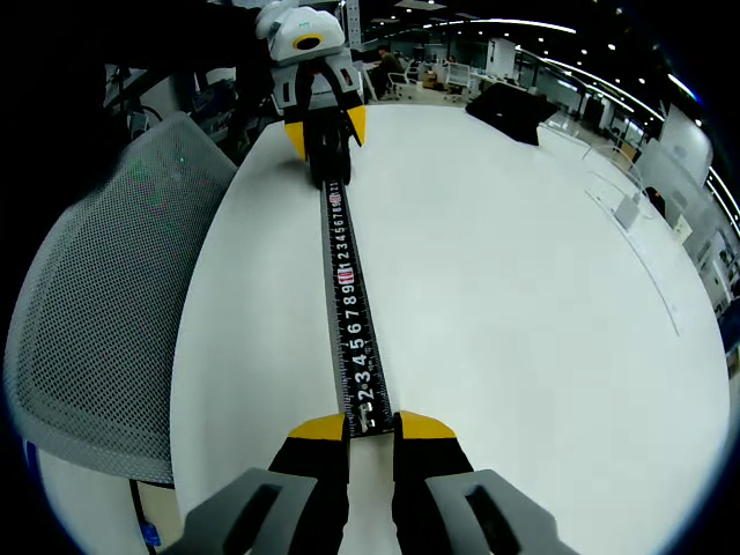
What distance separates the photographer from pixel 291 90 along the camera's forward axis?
0.627 feet

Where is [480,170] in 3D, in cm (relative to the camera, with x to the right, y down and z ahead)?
(13.3, -15.1, 25.3)

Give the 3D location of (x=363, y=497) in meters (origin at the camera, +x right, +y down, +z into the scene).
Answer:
(-0.005, 0.109, 0.097)

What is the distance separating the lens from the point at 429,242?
190 millimetres

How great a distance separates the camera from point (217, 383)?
133 mm

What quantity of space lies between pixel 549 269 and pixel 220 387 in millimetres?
270

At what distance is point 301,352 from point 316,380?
0.070 ft

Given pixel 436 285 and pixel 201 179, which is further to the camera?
pixel 201 179

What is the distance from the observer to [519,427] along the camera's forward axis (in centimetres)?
11.1

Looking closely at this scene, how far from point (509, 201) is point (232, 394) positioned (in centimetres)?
30.1

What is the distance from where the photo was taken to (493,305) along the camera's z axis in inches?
6.16

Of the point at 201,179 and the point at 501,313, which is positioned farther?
the point at 201,179

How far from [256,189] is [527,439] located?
35.2 centimetres

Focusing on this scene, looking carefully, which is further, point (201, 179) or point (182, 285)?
point (201, 179)

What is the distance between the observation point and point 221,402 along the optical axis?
126 millimetres

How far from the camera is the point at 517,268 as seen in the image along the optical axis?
6.79 inches

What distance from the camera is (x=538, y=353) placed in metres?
0.134

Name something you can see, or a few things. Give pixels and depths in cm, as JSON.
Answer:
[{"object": "numbered blade", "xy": [348, 330], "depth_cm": 14.6}]
